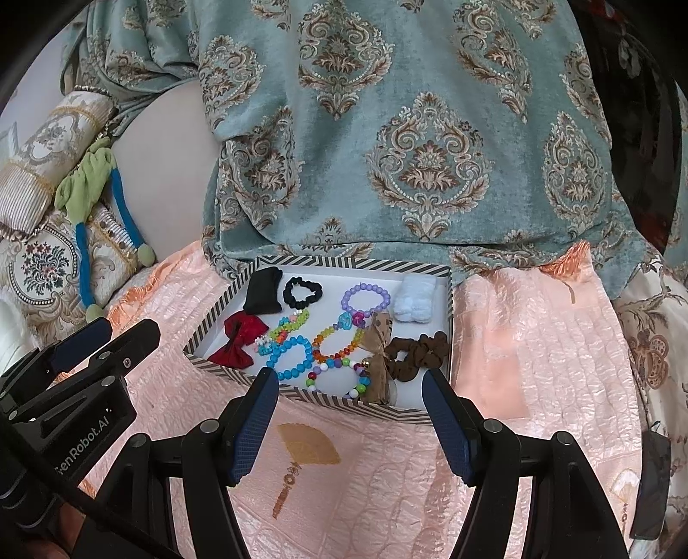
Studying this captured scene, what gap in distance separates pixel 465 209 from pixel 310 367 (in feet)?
1.15

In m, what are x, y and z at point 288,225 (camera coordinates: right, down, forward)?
(-0.115, -0.158, 0.499)

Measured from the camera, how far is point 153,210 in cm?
60.3

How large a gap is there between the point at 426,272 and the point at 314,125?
0.31 metres

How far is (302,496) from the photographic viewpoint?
19.5cm

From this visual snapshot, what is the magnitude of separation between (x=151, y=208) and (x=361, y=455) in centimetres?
83.6

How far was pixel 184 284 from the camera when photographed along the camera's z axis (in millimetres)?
490

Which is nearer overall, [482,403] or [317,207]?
[482,403]

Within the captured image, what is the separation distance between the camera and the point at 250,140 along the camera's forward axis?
0.41 meters

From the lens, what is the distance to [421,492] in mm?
185

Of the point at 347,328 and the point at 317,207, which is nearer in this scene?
the point at 347,328

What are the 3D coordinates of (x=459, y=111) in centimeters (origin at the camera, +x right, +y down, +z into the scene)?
(18.7, -32.1, 32.2)

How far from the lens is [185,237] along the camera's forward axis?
64.1cm

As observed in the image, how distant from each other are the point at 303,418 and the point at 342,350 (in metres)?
0.10

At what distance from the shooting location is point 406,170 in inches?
15.64

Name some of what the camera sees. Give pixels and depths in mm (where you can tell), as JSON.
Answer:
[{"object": "brown scrunchie", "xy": [415, 355], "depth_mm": 274}, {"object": "purple bead bracelet", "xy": [366, 298]}, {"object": "striped-rim white tray", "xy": [215, 318], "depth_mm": 370}, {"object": "red bow", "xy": [238, 340], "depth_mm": 336}, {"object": "blue bead bracelet", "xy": [293, 359]}, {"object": "tan bow", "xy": [379, 357], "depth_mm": 280}]

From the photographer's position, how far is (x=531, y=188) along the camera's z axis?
32.9 centimetres

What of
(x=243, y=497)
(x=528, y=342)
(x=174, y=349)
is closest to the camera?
(x=243, y=497)
